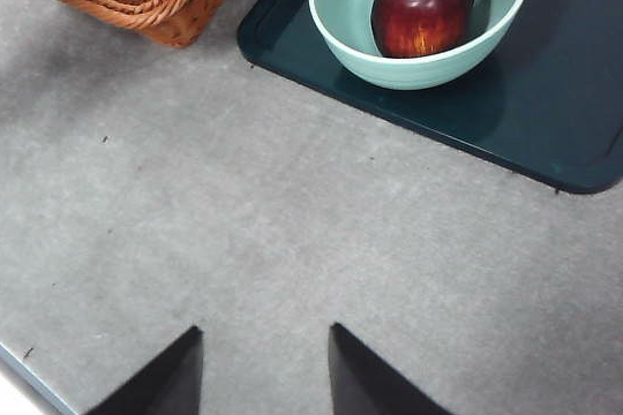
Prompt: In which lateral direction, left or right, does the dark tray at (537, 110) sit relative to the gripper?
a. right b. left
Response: a. right

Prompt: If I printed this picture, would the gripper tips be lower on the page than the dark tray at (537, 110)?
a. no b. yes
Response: b. yes

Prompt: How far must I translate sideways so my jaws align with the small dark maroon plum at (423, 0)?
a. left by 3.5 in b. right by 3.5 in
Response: b. right by 3.5 in

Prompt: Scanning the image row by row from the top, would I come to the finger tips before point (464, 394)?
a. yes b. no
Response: a. yes

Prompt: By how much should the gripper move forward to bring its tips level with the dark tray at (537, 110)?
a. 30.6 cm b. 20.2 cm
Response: b. 20.2 cm

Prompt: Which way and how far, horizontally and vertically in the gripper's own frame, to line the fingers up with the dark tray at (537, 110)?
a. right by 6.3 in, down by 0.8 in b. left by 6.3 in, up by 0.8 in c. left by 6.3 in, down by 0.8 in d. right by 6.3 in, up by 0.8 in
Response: d. right by 6.3 in, up by 0.8 in

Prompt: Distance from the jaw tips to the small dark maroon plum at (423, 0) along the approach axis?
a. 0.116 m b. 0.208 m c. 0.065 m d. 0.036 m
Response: b. 0.208 m

